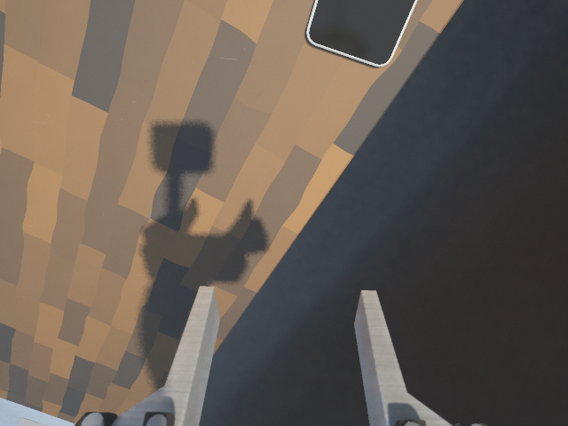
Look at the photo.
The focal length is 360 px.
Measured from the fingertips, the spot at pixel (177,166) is 30.5 cm away.
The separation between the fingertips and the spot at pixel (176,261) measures 37.7 cm.
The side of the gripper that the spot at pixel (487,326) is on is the right.
